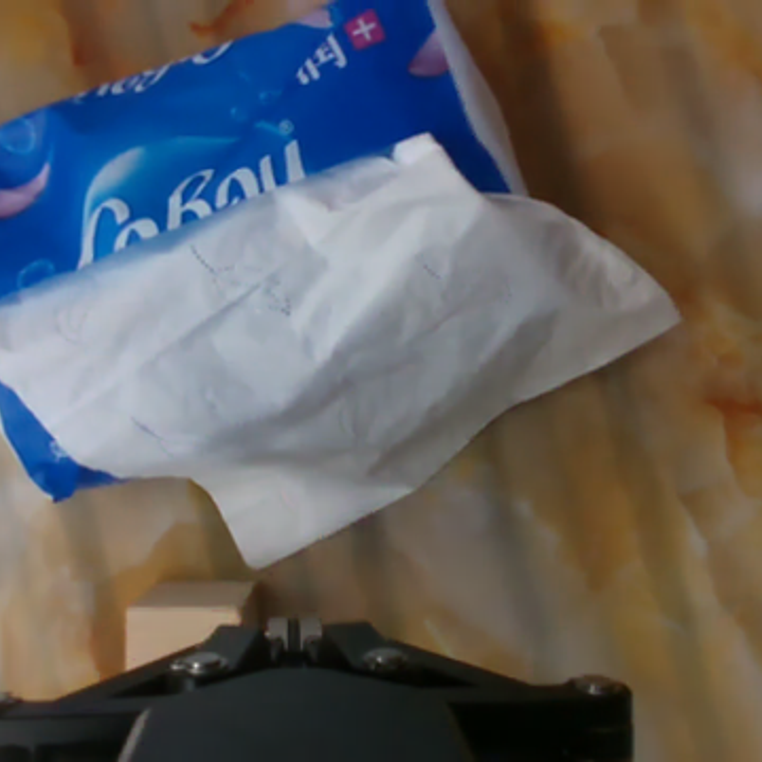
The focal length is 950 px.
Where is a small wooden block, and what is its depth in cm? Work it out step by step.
Position in the image: (180, 612)
Endpoints: (128, 632), (252, 590)
Apparent span = √((252 - 128)² + (632 - 590)²) = 131 px
True span ≈ 3.4 cm
Distance = focal length × true span / apparent span = 950 × 3.4 / 131 = 24.7 cm
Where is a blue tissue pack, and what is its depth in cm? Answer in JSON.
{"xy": [142, 155], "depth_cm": 22.7}
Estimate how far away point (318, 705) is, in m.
0.105
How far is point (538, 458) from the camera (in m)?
0.272
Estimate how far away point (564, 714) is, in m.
0.115
